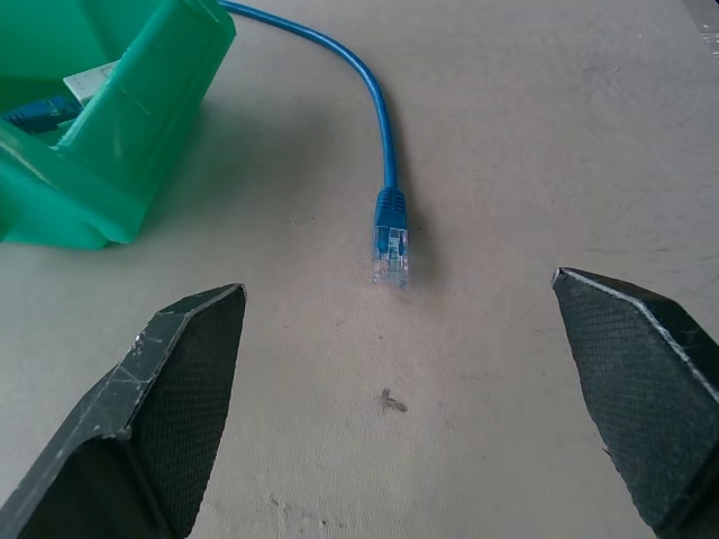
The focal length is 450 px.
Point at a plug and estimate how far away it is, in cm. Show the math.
Pixel: (390, 213)
Edges: (374, 237), (407, 237)
Size in pixels = 407 − 374 = 33 px
True size ≈ 1.2 cm
Depth = focal length × true size ÷ size in pixels = 450 × 1.2 ÷ 33 = 16.4 cm
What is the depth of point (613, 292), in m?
0.079
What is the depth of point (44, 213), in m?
0.142
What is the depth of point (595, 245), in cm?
16.4
